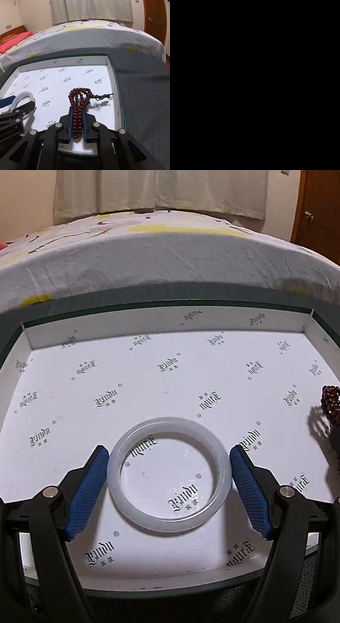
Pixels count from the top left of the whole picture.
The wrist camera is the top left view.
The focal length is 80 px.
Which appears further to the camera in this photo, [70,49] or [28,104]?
[70,49]

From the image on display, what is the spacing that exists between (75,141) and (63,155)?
0.030 metres

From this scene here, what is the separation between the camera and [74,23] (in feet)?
3.415

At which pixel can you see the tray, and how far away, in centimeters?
(63, 83), 18.8 centimeters

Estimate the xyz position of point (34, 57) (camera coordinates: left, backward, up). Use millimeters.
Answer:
(299, -417, 170)

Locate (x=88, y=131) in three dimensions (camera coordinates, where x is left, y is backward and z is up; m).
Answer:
(-0.004, -0.070, -0.043)

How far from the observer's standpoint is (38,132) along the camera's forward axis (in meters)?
0.060

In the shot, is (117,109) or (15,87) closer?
(117,109)

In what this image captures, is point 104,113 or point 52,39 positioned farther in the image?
point 52,39

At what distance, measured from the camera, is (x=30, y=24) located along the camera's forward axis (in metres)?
1.338

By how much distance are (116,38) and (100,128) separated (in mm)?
407

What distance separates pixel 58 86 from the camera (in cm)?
18.4

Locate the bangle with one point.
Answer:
(24,94)

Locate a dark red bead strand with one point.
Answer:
(76,94)

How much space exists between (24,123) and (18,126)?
6.8cm

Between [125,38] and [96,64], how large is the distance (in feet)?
0.886

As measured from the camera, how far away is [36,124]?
121mm

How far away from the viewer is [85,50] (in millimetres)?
358

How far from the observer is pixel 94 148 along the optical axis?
9.2 centimetres

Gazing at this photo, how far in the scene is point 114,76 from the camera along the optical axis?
150 mm
